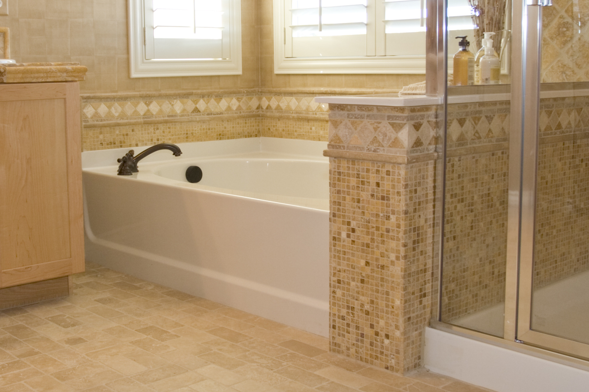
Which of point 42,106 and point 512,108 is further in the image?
point 42,106

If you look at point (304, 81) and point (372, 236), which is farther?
point (304, 81)

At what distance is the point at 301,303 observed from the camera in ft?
8.58

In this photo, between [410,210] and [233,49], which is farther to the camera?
[233,49]

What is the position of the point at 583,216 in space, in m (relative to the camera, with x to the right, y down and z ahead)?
(0.74, 0.05, 2.13)

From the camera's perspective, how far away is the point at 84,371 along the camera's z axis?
7.36ft

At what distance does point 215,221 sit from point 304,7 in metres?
1.46

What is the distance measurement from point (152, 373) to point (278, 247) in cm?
64

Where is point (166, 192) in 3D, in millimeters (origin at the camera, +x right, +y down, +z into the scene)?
(-504, -15, 3093)

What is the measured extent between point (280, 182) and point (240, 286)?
3.51ft

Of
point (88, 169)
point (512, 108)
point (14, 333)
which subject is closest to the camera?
point (512, 108)

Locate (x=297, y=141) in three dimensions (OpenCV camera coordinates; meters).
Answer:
(0.01, -0.28, 4.04)

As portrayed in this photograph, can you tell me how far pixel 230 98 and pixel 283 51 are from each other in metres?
0.37

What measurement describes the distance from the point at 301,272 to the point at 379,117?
2.18ft

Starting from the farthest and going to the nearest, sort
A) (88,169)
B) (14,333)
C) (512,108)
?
(88,169)
(14,333)
(512,108)

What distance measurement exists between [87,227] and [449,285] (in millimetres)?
1827

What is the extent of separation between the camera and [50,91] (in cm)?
271

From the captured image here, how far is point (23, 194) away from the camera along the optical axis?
8.83 feet

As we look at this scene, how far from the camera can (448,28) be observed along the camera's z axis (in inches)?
86.1

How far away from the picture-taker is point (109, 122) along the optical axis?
3.61m

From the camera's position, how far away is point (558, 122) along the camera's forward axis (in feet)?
6.85

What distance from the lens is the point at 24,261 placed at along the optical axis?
107 inches

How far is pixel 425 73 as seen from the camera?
2.91 meters
